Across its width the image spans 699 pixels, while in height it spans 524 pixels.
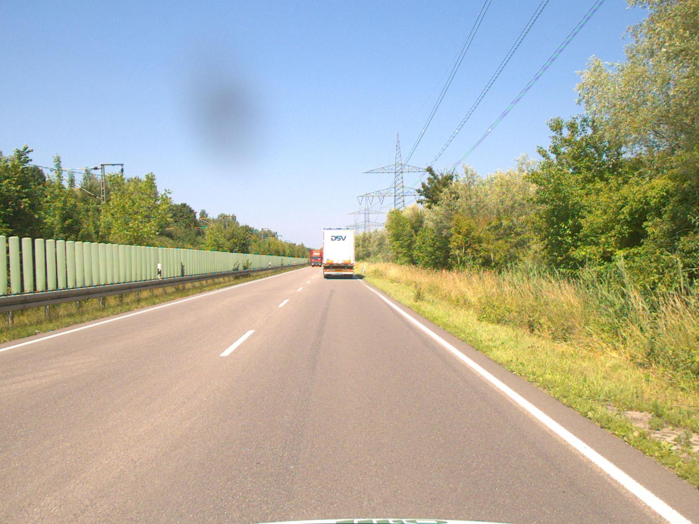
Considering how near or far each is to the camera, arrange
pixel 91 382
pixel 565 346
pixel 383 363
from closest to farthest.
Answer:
pixel 91 382
pixel 383 363
pixel 565 346

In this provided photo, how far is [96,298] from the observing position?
19793 mm

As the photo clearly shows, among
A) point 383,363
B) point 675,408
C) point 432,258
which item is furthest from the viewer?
point 432,258

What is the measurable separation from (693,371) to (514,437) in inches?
154

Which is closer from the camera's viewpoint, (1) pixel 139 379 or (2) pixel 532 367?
(1) pixel 139 379

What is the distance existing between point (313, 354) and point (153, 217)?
2764 cm

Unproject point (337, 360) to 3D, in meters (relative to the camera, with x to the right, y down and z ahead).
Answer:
(-0.19, 1.43, 10.80)

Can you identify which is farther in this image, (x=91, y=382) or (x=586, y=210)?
(x=586, y=210)

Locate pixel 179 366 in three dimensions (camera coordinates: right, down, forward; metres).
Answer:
(-2.43, 1.42, 10.13)

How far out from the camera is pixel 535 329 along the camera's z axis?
600 inches

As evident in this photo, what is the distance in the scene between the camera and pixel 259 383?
28.9 ft

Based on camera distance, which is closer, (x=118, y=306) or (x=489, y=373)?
(x=489, y=373)

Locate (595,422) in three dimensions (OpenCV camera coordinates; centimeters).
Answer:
(233, 145, 668)

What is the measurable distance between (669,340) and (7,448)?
26.0ft

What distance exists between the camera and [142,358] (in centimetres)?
1099

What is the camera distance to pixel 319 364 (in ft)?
33.7

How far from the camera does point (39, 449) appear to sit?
223 inches

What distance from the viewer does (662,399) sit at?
8063 millimetres

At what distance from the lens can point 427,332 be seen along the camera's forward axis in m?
14.9

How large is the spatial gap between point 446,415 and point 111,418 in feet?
10.6

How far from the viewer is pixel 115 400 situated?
25.2ft

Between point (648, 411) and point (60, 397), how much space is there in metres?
6.39

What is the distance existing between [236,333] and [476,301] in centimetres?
969
